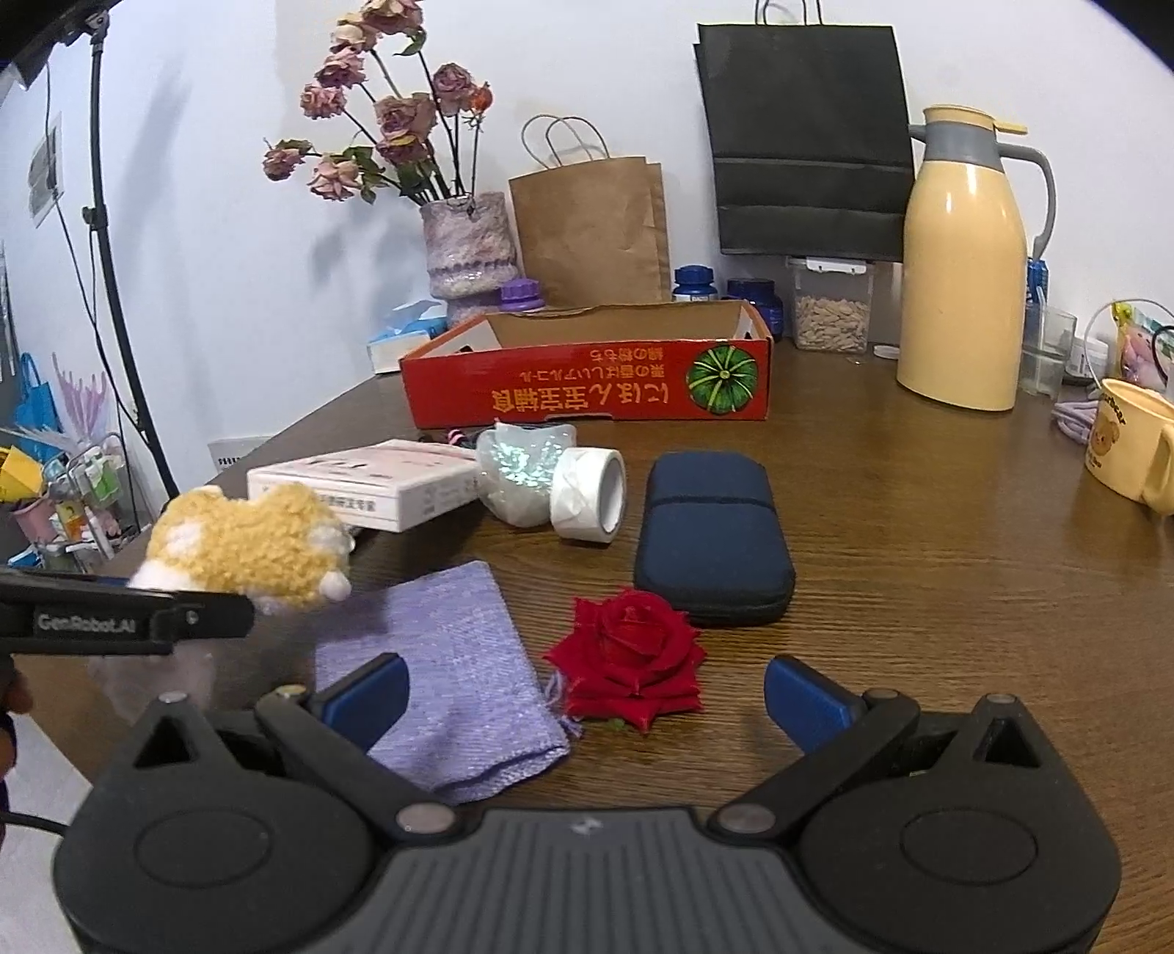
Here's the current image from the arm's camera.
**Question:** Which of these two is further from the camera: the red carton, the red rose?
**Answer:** red carton

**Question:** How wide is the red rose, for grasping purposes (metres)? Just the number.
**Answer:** 0.052

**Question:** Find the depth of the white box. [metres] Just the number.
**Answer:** 0.239

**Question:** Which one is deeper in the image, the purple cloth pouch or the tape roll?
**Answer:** tape roll

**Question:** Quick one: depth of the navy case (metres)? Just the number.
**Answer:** 0.257

